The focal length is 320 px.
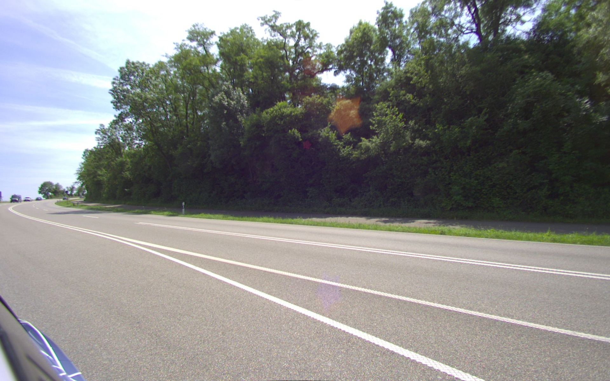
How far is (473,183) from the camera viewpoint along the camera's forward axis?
56.6 feet

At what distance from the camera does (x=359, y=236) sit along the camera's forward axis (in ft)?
35.2

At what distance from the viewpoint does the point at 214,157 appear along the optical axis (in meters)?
30.1

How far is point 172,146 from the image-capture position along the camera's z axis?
44238 mm

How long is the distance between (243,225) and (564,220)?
14.9m

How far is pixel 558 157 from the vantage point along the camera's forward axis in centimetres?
1511

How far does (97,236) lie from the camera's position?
1207 centimetres

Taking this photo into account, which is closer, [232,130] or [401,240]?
[401,240]

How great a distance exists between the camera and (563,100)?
14657mm

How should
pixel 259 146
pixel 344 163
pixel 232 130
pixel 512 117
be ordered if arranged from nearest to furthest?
pixel 512 117 < pixel 344 163 < pixel 259 146 < pixel 232 130

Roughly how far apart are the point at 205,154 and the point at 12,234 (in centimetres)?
2191

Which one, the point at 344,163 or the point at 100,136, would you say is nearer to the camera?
the point at 344,163

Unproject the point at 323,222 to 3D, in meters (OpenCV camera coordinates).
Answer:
(1.29, 1.79, 17.54)

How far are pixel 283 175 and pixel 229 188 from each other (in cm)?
946

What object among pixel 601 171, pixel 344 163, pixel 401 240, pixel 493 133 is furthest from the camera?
pixel 344 163

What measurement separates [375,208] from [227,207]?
1671 centimetres

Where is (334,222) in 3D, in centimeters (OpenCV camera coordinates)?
(183, 172, 1688)

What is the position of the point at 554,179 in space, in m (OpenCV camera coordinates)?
(14.01, -0.51, 17.47)

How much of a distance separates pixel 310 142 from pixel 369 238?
1619 cm

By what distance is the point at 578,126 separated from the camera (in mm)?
14960

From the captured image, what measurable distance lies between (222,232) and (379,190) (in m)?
12.8

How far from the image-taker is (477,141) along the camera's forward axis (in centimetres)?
2009
